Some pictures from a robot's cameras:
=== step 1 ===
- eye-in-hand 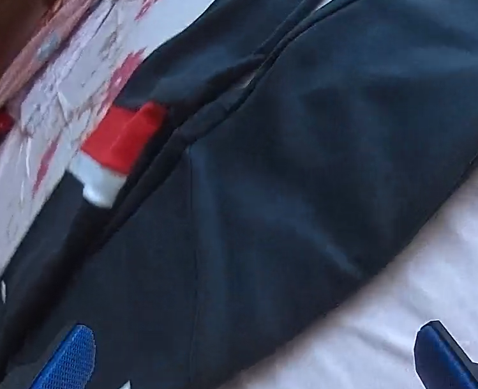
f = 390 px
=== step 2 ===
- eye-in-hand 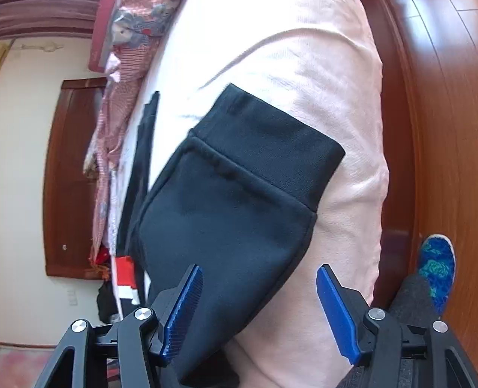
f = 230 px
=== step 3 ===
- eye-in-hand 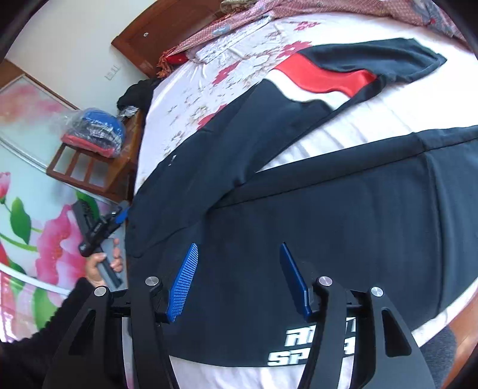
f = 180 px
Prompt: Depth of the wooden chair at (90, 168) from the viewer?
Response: 89.0 centimeters, roughly.

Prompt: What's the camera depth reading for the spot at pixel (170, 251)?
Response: 26.9 centimeters, roughly.

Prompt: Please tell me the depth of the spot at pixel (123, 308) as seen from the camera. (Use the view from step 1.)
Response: The spot at pixel (123, 308) sits about 28.4 centimeters away.

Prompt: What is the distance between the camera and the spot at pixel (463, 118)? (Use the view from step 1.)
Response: It's 16.0 centimeters away.

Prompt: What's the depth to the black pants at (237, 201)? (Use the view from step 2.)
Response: Approximately 16.0 centimeters.

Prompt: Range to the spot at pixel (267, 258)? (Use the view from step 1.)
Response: Approximately 20.7 centimeters.

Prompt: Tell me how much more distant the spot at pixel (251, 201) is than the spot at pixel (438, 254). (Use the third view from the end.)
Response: Approximately 7.7 centimeters.

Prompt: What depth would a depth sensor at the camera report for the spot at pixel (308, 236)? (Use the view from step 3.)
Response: The spot at pixel (308, 236) sits about 18.0 centimeters away.

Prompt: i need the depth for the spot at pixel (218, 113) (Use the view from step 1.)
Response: Somewhere near 28.7 centimeters.

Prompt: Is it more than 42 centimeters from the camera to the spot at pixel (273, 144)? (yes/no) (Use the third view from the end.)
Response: No

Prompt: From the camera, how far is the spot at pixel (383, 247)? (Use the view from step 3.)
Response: It's 13.2 centimeters away.

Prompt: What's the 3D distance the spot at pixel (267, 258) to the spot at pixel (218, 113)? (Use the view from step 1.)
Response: About 12.7 centimeters.

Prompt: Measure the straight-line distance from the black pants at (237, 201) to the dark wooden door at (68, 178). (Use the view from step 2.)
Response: About 207.7 centimeters apart.

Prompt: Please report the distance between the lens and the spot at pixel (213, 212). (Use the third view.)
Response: Roughly 26.3 centimeters.

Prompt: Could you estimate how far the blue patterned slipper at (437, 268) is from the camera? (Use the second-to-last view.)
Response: Maybe 32.3 centimeters.

